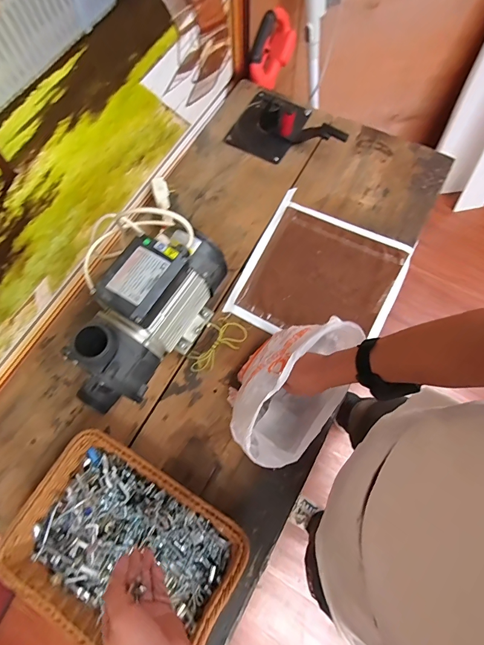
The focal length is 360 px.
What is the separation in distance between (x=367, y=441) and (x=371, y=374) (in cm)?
16.2

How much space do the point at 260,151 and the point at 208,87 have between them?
193 mm

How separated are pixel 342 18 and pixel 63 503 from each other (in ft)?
4.75

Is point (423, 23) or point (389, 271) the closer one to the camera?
point (389, 271)

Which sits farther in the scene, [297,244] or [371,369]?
[297,244]

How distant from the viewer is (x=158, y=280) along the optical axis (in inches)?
20.09

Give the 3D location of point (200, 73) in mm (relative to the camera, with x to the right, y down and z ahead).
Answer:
(-95, -568, 813)

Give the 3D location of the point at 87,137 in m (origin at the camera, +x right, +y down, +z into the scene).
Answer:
(-0.269, -0.322, 0.617)

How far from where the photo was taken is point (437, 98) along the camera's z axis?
1.37 m

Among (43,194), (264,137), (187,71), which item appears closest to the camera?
(43,194)

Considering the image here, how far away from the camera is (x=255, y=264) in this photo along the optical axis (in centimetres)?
77.7

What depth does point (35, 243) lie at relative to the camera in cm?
62.5

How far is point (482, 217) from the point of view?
1.65 metres

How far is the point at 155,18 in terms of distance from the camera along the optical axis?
0.62 meters

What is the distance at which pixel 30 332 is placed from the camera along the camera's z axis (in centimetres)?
71.9

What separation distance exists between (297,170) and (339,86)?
2.321 ft

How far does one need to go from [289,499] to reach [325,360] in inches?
10.33

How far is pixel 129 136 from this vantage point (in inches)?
27.97

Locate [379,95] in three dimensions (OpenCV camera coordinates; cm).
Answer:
(52.2, -85.9, 136.1)

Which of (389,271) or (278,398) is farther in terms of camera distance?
(389,271)

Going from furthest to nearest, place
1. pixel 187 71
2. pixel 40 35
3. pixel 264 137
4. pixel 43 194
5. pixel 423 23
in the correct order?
1. pixel 423 23
2. pixel 264 137
3. pixel 187 71
4. pixel 43 194
5. pixel 40 35

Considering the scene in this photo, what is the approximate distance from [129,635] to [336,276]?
669 mm

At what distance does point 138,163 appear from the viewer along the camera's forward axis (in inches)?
30.22
